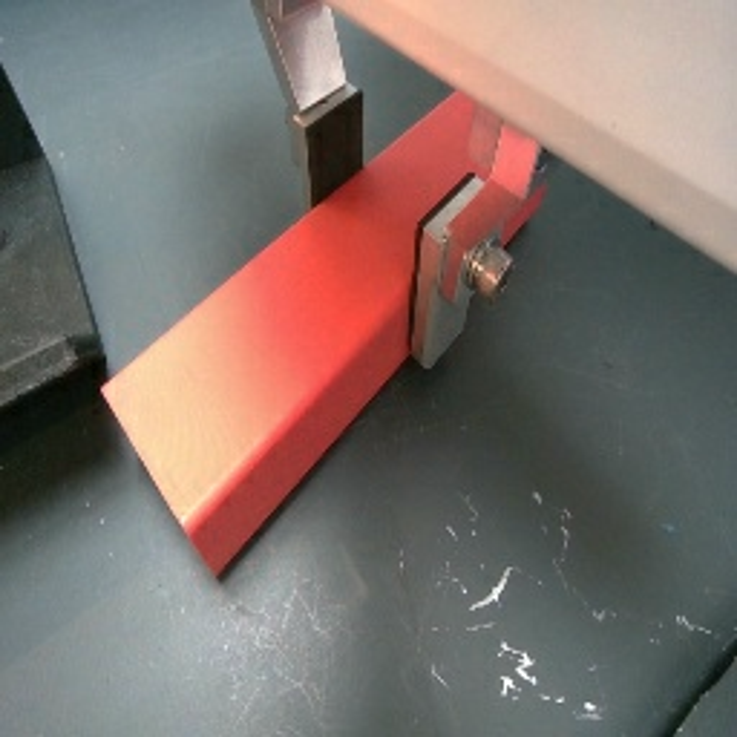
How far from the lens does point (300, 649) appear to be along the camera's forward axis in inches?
4.39

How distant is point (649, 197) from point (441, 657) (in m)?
0.09

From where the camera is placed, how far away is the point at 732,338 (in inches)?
6.26

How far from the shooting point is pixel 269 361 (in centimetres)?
11.8

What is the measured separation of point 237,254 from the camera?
16.2cm

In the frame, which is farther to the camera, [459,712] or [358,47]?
[358,47]

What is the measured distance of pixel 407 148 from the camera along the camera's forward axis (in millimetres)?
158

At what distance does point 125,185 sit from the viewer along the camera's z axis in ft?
0.57

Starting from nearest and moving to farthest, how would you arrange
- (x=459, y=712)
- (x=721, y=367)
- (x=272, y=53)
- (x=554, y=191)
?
(x=459, y=712) → (x=272, y=53) → (x=721, y=367) → (x=554, y=191)

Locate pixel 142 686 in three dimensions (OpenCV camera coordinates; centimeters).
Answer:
(-5.2, 5.7, 10.6)

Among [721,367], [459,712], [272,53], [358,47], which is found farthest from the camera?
[358,47]

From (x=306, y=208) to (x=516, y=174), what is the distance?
7.4 centimetres

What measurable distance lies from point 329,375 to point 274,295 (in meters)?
0.03

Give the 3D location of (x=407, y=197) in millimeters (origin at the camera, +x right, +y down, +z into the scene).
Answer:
(15, -42, 146)

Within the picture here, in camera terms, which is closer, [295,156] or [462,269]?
[462,269]

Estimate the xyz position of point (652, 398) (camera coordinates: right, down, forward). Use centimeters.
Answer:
(9.6, 0.8, 14.7)

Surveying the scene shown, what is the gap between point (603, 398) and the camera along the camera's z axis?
0.15 meters

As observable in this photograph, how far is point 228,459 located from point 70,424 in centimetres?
6.0

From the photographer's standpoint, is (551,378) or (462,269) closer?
(462,269)

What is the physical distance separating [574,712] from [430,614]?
3.8 cm

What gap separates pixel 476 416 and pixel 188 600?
9.1cm

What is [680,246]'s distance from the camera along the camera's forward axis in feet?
0.58

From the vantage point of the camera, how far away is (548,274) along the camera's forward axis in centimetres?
16.6
